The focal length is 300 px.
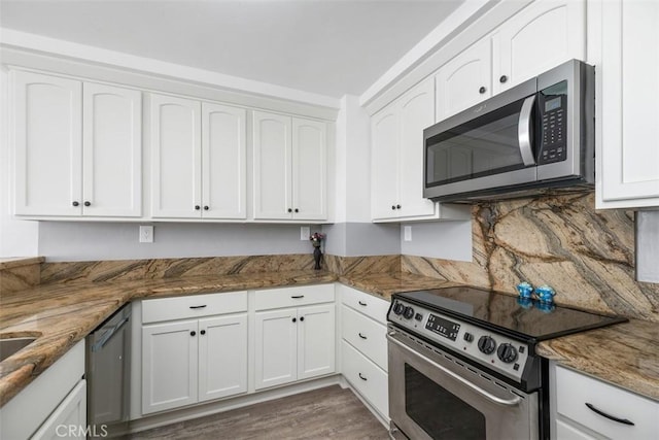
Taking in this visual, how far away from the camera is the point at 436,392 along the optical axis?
4.62 ft

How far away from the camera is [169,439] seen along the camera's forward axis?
1.83m

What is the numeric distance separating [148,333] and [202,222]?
0.83 m

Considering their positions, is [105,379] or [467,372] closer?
[467,372]

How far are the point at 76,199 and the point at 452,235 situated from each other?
259 cm

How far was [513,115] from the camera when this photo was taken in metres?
1.31

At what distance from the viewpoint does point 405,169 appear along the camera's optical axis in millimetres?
2172

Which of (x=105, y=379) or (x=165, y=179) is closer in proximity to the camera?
(x=105, y=379)

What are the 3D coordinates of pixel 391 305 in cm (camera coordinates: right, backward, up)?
(37, -175, -50)

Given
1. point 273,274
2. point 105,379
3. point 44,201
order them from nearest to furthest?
point 105,379 < point 44,201 < point 273,274

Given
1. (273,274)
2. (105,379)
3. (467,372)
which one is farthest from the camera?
(273,274)

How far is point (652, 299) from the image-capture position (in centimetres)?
122

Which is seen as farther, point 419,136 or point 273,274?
point 273,274

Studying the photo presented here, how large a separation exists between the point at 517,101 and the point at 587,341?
0.98 metres

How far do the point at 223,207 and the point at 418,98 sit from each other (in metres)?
1.64

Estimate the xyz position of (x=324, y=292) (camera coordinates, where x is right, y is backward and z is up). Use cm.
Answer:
(-4, -239, -58)

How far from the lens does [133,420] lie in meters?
1.90

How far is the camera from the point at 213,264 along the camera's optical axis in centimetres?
256

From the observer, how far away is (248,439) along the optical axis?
1814 millimetres

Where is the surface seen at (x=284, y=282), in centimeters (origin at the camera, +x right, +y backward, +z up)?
(-34, -223, -47)

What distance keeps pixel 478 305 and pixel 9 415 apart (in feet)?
5.72

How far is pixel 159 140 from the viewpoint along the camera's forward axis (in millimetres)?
2154

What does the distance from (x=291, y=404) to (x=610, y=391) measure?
1.93 meters
